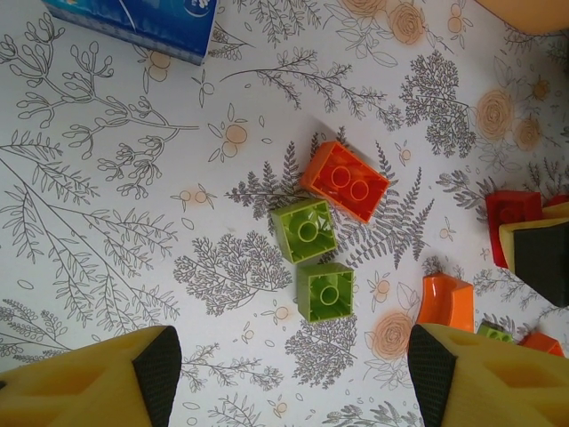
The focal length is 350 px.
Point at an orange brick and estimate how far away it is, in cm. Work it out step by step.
Position in the image: (345, 181)
Edge pixels: (311, 159), (380, 199)
Apparent size = √((380 - 311)² + (199 - 159)²) = 80 px
Actual size ≈ 5.1 cm
Depth = focal length × actual size / apparent size = 350 × 5.1 / 80 = 22.3 cm
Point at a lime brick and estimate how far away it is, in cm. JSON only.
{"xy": [324, 291], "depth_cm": 22.9}
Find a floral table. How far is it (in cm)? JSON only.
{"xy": [107, 204], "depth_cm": 19.1}
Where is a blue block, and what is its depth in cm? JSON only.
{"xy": [133, 22], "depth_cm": 16.0}
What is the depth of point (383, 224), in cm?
25.4
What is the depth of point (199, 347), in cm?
22.0
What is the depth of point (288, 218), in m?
0.209
